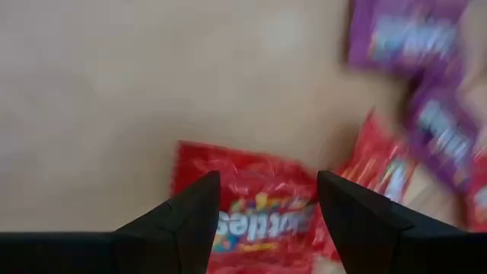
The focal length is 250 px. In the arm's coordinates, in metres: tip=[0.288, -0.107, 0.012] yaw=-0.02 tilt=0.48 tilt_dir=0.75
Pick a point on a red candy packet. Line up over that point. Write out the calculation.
Red candy packet: at (251, 209)
Going straight down, the gripper lands at: (258, 179)
Gap right in the picture ≈ -0.003 m
Gap up in the picture ≈ -0.015 m
Picture right, in the arm's axes = (cos(yaw), sin(yaw)) = (cos(-0.02), sin(-0.02)) = (1.000, -0.020)
Picture up, in the arm's axes = (-sin(yaw), cos(yaw)) = (0.020, 1.000)
Move = gap right * picture right + gap up * picture up = -0.003 * (1.000, -0.020) + (-0.015) * (0.020, 1.000) = (-0.003, -0.015) m
New position = tip + move = (0.288, -0.107) + (-0.003, -0.015) = (0.285, -0.122) m
Length of the move = sqrt((-0.003)^2 + (-0.015)^2) = 0.015 m
Lined up before moving (within 0.02 m)? 0.015 < 0.02, so yes
